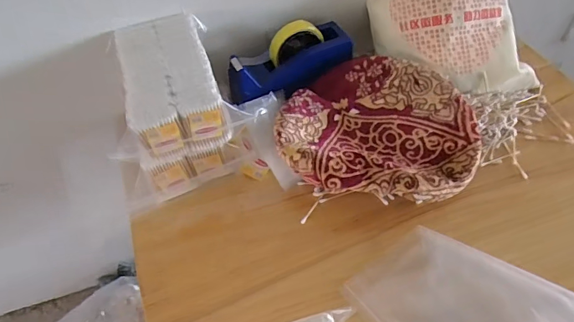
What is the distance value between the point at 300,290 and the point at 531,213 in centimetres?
34.0

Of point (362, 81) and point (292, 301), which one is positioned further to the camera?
point (362, 81)

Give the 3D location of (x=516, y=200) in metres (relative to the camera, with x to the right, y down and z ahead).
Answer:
(0.322, 0.056, 0.589)

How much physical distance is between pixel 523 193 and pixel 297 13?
18.14 inches

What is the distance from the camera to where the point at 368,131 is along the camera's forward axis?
0.619 metres

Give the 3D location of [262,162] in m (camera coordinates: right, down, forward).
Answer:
(-0.036, 0.003, 0.626)

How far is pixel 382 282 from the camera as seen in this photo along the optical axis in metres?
0.508

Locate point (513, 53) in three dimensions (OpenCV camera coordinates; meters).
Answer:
(0.354, -0.168, 0.655)

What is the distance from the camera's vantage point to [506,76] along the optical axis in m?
0.658

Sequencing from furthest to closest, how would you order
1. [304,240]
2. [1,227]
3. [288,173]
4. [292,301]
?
[1,227] > [288,173] > [304,240] > [292,301]

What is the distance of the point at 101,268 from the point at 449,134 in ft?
2.790

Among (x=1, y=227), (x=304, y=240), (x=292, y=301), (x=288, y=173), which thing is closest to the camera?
(x=292, y=301)

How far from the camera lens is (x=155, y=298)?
1.671ft

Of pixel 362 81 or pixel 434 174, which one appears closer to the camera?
pixel 434 174

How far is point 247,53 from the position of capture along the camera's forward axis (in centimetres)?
72.5

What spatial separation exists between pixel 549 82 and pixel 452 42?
0.208m

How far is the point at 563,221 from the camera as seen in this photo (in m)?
0.563

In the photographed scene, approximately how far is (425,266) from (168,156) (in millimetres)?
357

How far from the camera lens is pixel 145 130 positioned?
506 mm

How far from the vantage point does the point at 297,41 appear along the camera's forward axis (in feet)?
2.178

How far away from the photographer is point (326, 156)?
21.65 inches

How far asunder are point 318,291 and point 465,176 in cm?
25.0

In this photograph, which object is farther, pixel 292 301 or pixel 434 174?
pixel 434 174
